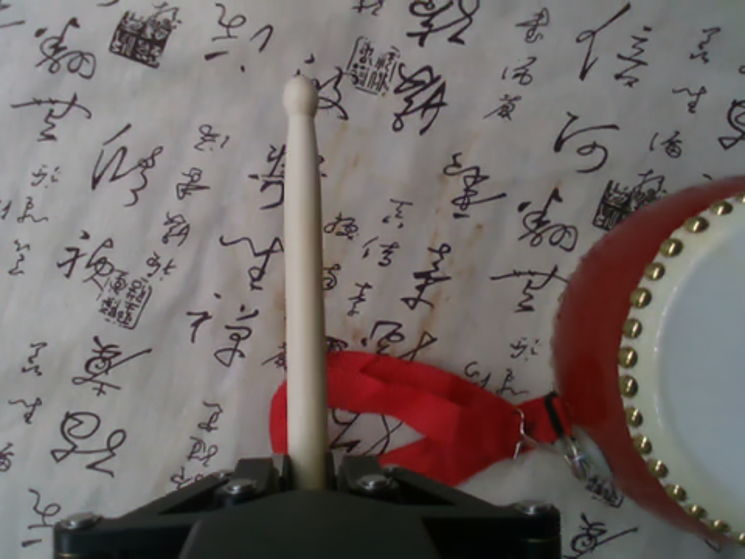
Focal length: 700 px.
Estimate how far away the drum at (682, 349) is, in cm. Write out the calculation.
True size ~ 15.7 cm
Edge pixels: (682, 191), (682, 527)
Size in the image = 527 - 191 = 336 px
Distance = focal length * true size / size in the image = 700 * 15.7 / 336 = 32.7 cm
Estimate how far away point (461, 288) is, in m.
0.419
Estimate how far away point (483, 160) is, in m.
0.420
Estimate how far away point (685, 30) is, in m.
0.415
